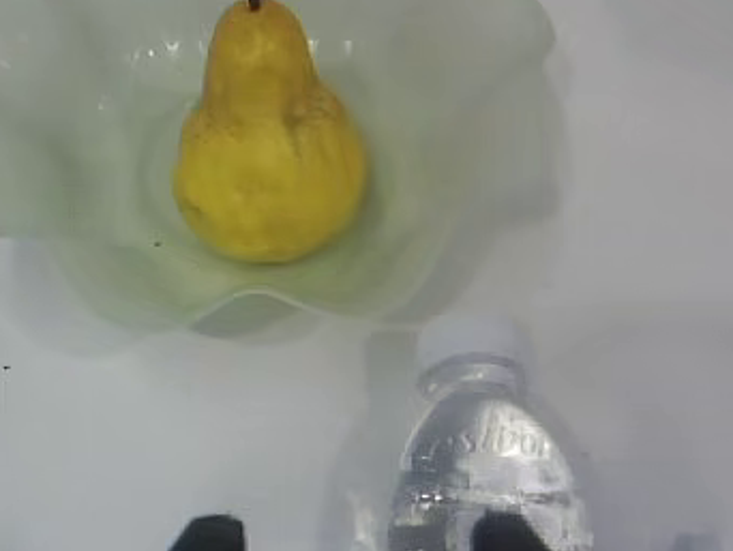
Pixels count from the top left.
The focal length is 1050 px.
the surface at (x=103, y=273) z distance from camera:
351 mm
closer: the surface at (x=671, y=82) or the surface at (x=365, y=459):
The surface at (x=365, y=459)
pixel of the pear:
(x=266, y=159)
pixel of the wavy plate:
(x=37, y=71)
